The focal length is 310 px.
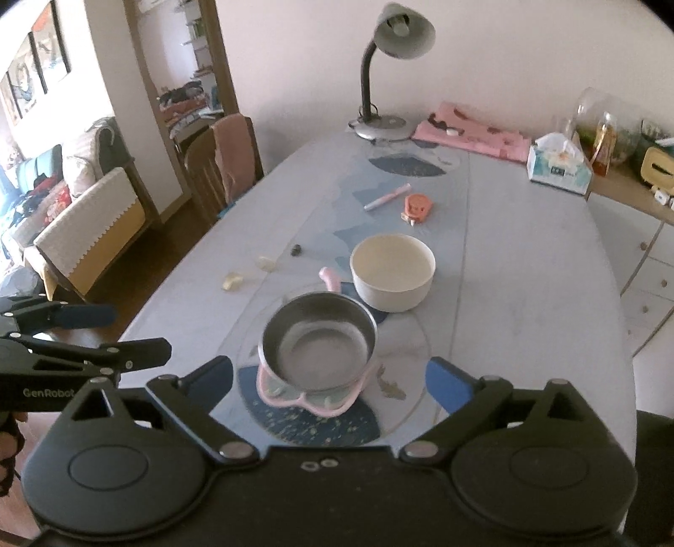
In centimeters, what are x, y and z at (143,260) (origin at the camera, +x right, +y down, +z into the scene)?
(-123.9, -17.3, 179.3)

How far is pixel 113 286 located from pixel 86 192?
2.056 feet

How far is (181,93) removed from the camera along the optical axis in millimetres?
3101

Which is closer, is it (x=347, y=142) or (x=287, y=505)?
(x=287, y=505)

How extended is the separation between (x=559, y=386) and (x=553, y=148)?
2.514ft

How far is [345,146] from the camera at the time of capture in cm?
81.5

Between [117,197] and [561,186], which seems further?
[117,197]

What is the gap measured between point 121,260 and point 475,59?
2261mm

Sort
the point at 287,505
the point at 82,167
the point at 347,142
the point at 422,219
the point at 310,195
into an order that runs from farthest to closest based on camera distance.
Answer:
the point at 82,167, the point at 347,142, the point at 310,195, the point at 422,219, the point at 287,505

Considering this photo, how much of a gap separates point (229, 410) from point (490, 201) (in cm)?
61.0

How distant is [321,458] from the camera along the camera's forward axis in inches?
2.17

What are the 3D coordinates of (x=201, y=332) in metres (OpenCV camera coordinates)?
(-0.192, 0.067, 0.435)

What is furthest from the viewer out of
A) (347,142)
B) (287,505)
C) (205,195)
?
(205,195)

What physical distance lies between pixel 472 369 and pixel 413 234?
0.27 metres

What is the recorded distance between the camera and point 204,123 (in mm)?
2999

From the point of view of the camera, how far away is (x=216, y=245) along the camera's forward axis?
56.9 centimetres

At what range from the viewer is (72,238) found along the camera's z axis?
1.29 m

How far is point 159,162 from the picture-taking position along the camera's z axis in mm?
1877

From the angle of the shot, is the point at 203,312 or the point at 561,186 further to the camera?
the point at 561,186

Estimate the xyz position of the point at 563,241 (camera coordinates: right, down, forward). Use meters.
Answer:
(0.446, -0.087, 0.480)

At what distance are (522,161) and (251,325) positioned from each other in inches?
30.38

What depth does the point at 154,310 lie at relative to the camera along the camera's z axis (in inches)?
18.69

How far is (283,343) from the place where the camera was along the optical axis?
14.05 inches
